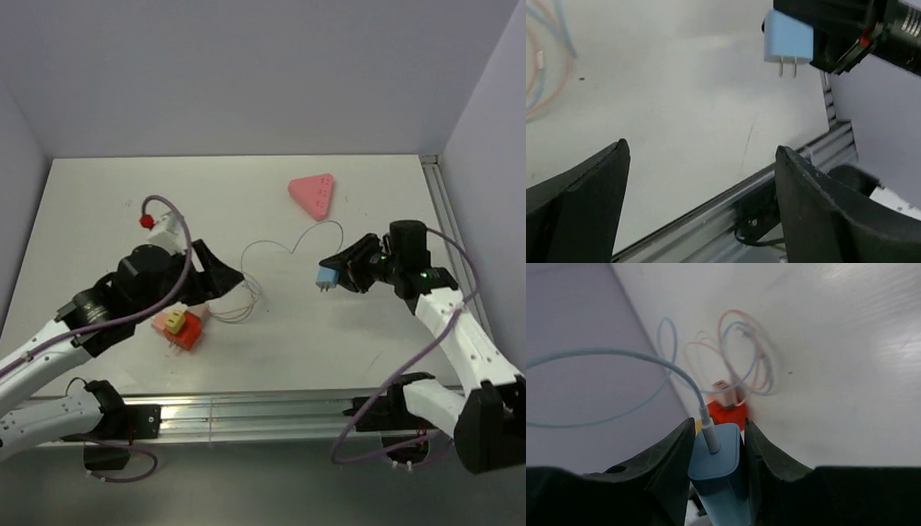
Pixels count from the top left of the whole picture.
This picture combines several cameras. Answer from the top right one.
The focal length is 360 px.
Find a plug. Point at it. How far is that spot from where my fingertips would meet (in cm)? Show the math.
Where the fingertips would meet: at (702, 152), depth: about 14.9 cm
Plug: at (788, 39), depth: about 32.4 cm
Ahead = object depth - fingertip depth = 32.4 - 14.9 = 17.5 cm
Right of the fingertips: about 7.1 cm
Down from the fingertips: about -8.1 cm
Straight-line distance = sqrt(ahead^2 + right^2 + down^2) = sqrt(17.5^2 + 7.1^2 + (-8.1)^2) = 20.5 cm
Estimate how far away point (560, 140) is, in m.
0.351
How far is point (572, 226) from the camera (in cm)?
9.2
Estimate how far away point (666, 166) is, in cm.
44.0
